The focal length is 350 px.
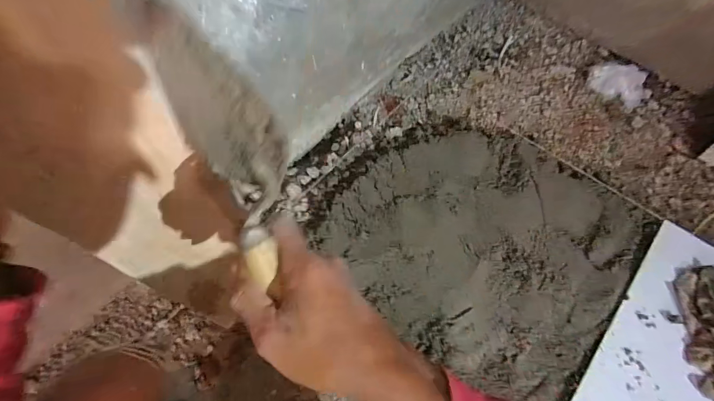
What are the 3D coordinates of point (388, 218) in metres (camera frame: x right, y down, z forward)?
(0.066, 0.038, 0.732)

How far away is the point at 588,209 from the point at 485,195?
0.734 feet

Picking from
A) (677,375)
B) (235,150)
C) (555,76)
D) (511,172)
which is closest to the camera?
(235,150)

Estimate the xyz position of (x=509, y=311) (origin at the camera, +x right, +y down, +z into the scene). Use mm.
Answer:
(288, 209, 655)

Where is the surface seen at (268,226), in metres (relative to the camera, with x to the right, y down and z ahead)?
(-0.065, 0.019, 0.253)

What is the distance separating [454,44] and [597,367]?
2.889 ft

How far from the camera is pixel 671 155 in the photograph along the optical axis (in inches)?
34.88

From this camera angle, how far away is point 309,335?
0.716 feet

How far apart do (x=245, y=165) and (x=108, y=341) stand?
64.6 cm

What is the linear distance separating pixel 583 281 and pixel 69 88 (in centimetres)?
81.8

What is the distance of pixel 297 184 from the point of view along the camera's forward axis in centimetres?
84.1

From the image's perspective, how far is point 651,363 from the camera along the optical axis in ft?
1.961

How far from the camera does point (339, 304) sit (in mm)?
228

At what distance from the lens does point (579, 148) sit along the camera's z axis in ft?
2.899

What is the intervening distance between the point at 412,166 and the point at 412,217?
13.9 cm

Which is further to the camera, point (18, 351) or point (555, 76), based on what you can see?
point (555, 76)

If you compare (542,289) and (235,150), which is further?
(542,289)

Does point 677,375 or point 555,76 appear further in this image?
point 555,76

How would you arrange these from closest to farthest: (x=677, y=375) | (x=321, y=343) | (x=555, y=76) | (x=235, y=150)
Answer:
1. (x=321, y=343)
2. (x=235, y=150)
3. (x=677, y=375)
4. (x=555, y=76)

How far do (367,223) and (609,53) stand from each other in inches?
35.06

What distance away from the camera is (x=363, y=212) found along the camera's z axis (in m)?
0.749

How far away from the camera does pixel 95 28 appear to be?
23.6 centimetres

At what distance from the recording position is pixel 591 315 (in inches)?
25.59
